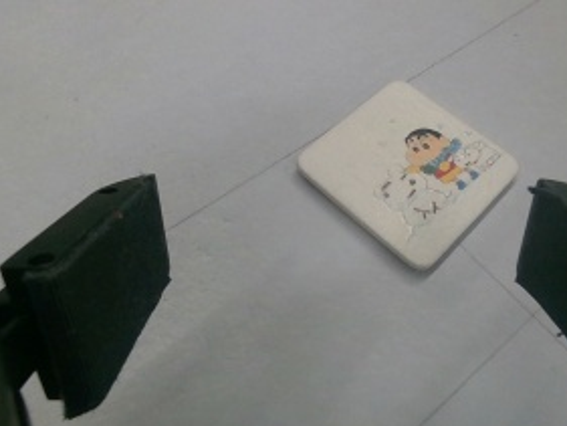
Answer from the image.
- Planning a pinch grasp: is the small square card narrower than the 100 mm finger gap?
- Yes
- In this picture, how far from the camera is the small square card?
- About 149 mm
